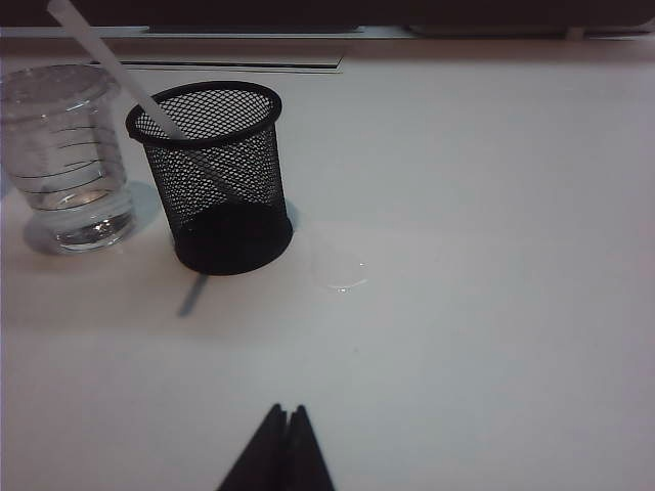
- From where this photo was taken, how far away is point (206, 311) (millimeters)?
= 282
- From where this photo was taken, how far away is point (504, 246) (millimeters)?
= 318
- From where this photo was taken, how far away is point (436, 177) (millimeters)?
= 393
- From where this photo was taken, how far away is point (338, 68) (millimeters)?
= 622
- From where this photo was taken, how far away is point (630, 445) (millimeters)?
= 206
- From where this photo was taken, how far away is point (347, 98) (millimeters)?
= 538
